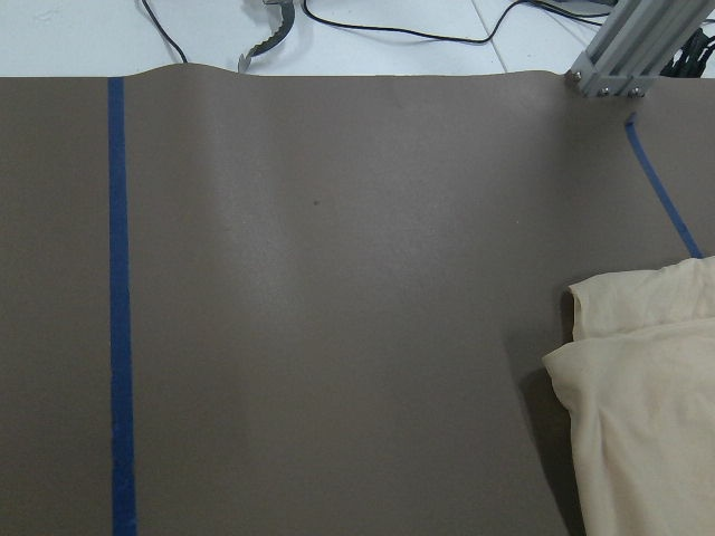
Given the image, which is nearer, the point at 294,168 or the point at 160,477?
the point at 160,477

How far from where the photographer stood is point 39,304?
275 mm

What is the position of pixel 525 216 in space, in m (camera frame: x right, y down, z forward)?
(0.119, -0.039, 0.371)

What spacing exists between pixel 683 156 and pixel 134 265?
435 millimetres

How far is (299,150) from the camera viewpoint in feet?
1.173

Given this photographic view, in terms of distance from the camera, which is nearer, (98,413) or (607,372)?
(98,413)

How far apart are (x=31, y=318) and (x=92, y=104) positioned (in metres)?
0.152

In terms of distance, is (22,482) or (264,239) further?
(264,239)

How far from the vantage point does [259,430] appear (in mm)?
268

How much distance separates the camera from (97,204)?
0.308 metres

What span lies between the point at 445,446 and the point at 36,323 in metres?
0.226

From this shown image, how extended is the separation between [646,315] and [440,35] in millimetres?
422

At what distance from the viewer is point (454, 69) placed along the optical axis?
1.952 ft

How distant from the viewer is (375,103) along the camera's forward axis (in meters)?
0.393

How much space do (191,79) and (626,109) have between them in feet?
1.178

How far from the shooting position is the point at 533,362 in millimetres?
317

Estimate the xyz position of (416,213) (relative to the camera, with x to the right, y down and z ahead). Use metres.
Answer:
(0.039, -0.039, 0.352)

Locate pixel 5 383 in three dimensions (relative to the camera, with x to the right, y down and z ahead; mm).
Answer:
(-173, 55, 254)

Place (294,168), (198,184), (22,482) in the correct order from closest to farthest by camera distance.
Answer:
(22,482)
(198,184)
(294,168)

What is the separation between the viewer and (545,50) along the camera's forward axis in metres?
0.646

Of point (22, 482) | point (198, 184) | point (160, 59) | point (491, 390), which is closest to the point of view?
point (22, 482)

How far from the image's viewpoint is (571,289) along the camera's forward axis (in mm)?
348

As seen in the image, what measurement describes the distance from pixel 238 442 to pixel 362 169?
19.6cm
